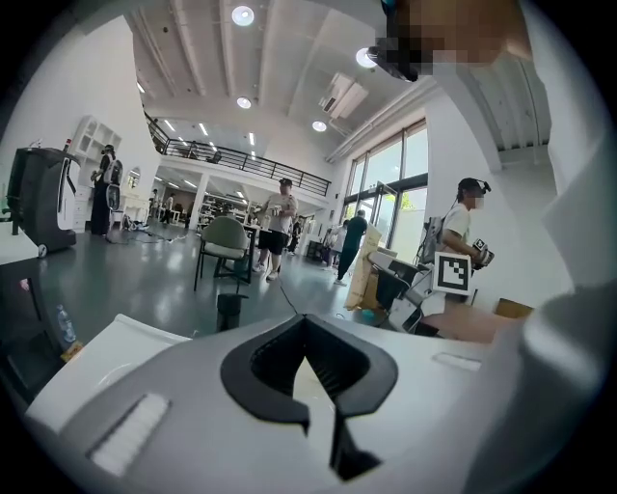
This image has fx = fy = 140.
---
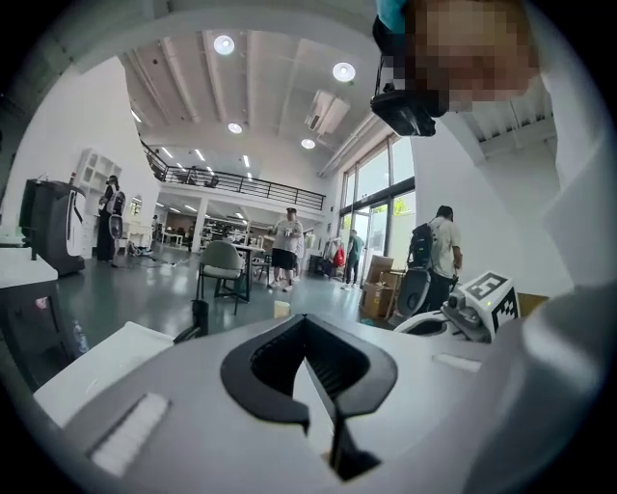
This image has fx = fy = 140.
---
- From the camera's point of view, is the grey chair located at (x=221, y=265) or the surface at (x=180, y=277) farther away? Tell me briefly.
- The surface at (x=180, y=277) sits farther back.
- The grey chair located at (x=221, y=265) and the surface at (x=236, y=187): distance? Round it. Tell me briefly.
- It's about 5.7 m.
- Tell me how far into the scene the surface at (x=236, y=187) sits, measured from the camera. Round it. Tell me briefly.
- Maybe 5.9 m.
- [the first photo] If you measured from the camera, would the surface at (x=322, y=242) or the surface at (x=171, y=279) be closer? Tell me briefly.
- The surface at (x=171, y=279) is closer to the camera.
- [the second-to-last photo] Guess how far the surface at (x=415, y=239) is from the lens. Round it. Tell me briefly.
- Roughly 2.7 m.
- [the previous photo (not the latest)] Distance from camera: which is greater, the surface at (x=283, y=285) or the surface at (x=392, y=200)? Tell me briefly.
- Farther: the surface at (x=392, y=200)
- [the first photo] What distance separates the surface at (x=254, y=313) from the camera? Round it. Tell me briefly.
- I'd estimate 1.2 m.
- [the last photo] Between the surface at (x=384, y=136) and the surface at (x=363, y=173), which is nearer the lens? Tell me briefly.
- The nearer one is the surface at (x=384, y=136).
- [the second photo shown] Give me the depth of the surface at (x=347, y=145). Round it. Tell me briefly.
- Estimated at 4.6 m.
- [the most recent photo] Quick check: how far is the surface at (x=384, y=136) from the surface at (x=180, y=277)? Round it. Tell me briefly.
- It comes to 6.2 m.
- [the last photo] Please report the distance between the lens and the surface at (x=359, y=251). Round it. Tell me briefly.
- Looks like 4.2 m.
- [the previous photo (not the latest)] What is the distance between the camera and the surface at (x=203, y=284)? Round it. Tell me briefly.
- Close to 1.4 m.
